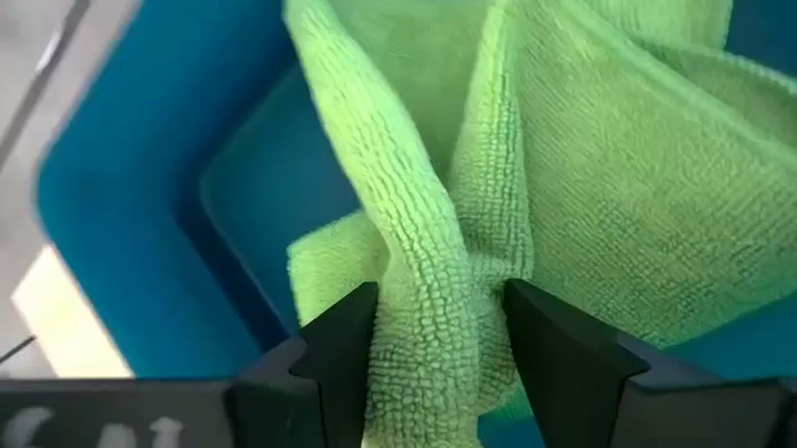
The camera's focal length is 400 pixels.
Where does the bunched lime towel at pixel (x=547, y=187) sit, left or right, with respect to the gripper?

Right.

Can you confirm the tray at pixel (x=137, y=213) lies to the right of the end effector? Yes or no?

No.

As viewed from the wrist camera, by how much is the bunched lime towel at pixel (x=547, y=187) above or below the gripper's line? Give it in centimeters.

Up 2.6 cm.

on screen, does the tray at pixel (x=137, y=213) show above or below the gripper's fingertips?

Above.

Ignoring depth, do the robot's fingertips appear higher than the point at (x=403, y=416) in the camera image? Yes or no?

Yes.

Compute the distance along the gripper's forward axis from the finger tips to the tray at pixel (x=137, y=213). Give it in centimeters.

7.1 cm.

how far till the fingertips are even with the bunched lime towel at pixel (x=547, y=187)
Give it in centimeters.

2.0 cm.

